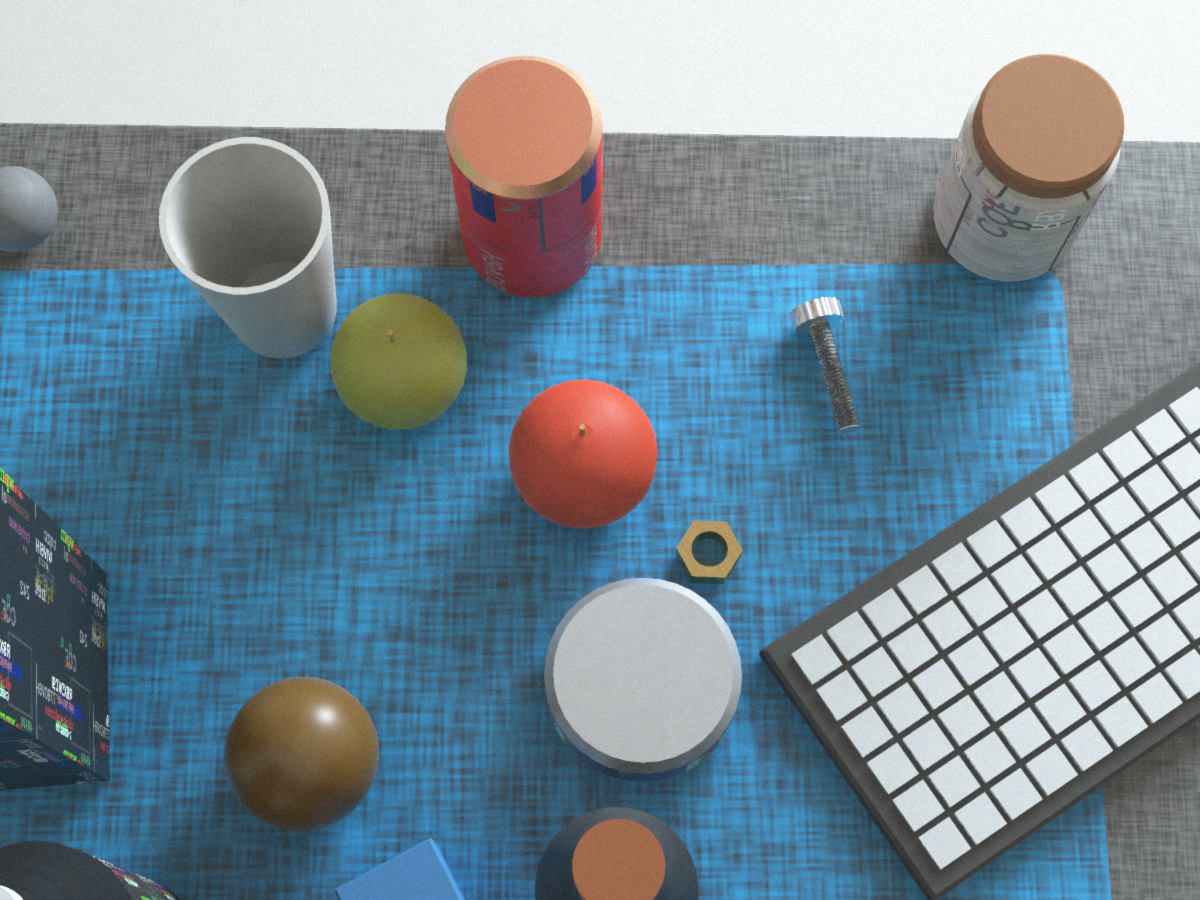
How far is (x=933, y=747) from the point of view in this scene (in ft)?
2.889

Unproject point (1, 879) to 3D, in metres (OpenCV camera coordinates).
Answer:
(-0.207, 0.149, 0.705)

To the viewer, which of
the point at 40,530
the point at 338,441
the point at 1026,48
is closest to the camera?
the point at 40,530

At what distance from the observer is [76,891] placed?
2.353ft

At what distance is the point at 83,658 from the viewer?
863 mm

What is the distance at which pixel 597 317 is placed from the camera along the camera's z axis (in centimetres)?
95.6

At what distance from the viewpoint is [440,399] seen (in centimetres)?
90.5

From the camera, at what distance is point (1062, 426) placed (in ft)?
3.086

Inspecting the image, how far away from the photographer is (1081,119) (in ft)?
2.845

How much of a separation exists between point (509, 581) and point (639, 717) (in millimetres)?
95

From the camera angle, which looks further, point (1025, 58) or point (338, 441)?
point (338, 441)

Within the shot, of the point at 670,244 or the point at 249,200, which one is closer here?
the point at 249,200

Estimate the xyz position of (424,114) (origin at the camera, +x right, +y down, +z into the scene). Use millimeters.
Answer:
(-172, -330, 2002)

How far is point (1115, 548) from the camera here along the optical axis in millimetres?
906

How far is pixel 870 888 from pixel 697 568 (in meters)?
0.157

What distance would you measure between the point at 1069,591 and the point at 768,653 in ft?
0.447

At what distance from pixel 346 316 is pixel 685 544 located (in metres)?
0.195
